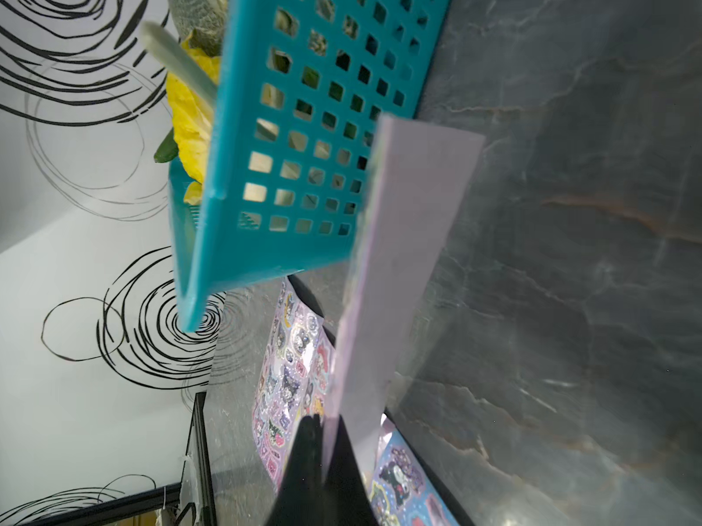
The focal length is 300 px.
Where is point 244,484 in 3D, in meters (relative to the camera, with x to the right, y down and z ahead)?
(-0.128, 0.246, 0.339)

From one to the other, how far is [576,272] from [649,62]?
5.9cm

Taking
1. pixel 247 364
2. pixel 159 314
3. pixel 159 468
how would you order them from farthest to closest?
pixel 159 468, pixel 159 314, pixel 247 364

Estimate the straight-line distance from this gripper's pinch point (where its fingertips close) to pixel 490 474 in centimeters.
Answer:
7.2

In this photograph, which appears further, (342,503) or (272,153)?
(272,153)

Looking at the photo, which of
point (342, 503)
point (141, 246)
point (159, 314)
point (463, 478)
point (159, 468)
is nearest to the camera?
point (342, 503)

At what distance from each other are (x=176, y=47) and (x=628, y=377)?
149 mm

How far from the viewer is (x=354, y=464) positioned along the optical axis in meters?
0.073

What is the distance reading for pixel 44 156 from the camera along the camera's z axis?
35.2cm

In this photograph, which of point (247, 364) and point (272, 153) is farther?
point (247, 364)

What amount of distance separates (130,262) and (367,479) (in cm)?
48.7

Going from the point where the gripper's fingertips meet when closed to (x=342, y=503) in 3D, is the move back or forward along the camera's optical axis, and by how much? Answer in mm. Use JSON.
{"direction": "back", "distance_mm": 34}

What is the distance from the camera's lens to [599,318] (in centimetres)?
9.8

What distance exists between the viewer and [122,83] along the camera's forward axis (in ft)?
1.197

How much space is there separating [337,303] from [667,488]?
15.9 cm

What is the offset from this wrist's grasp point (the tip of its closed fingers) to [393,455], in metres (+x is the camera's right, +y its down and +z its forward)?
(0.031, 0.044, 0.063)

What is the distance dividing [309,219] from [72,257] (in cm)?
49.8

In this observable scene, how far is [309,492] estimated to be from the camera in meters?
0.063

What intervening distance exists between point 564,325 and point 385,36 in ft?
0.403

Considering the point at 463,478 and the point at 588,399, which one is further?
the point at 463,478

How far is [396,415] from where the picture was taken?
159 millimetres

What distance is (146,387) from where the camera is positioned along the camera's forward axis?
1.834ft

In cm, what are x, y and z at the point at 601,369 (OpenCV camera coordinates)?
(7.4, 3.0, 9.7)

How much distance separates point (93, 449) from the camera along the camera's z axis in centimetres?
55.3

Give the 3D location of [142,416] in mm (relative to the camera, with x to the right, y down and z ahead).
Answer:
(-445, 304, 581)

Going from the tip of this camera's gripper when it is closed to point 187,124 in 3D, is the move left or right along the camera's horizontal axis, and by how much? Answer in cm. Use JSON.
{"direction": "left", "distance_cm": 12.4}

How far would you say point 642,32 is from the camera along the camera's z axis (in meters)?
0.096
